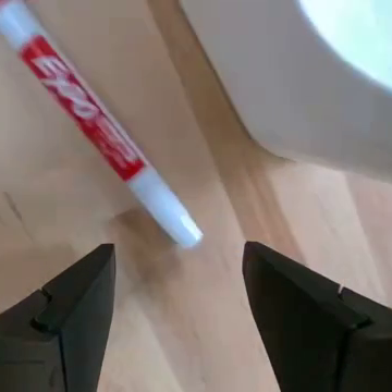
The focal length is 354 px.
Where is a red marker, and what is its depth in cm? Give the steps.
Position in the image: (80, 112)
Opposite edges: (78, 128), (103, 106)
Apparent size = √((103 − 78)² + (128 − 106)²) = 33 px
True size ≈ 1.0 cm
Distance from the camera = focal length × true size / apparent size = 354 × 1.0 / 33 = 10.7 cm
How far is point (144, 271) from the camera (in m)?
0.123
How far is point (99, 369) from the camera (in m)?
0.087
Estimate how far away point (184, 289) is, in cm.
12.6
